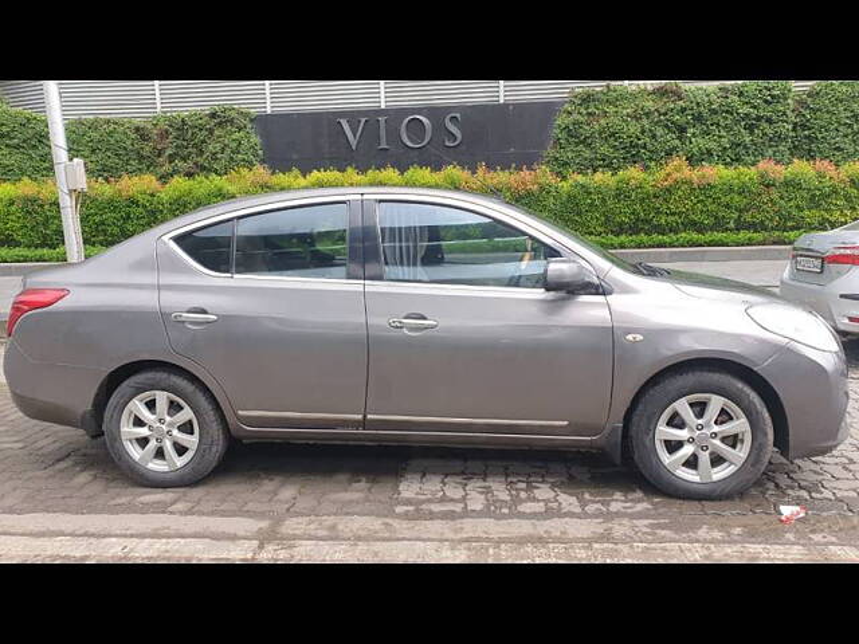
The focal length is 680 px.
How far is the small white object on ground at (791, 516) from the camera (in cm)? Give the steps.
Edges: (779, 511), (806, 511)
Real span ≈ 14.2 cm
Span in pixels = 806 - 779 = 27 px
Distance = focal length × real span / span in pixels = 680 × 14.2 / 27 = 357.6 cm
